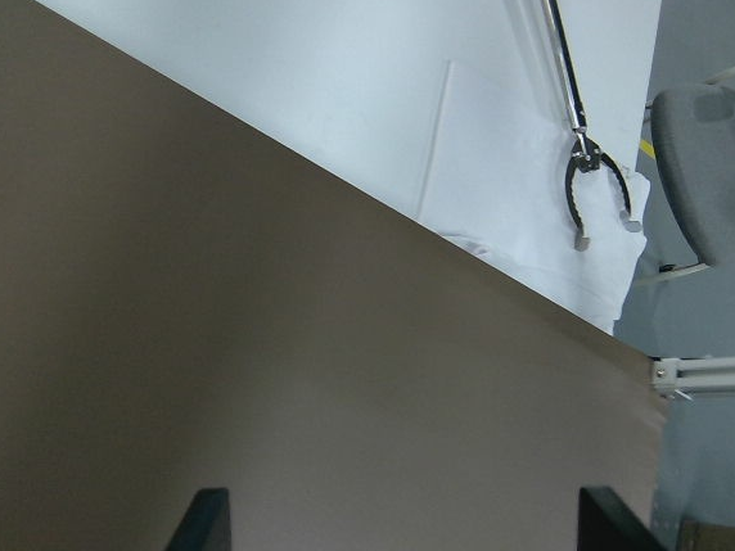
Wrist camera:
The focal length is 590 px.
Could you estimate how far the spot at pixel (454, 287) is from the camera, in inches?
16.7
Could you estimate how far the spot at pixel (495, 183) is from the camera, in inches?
21.4
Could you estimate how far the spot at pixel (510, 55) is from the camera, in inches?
23.4
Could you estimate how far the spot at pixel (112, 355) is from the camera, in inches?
11.8
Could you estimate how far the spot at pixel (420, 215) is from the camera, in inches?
19.2
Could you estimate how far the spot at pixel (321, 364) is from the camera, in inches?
14.1
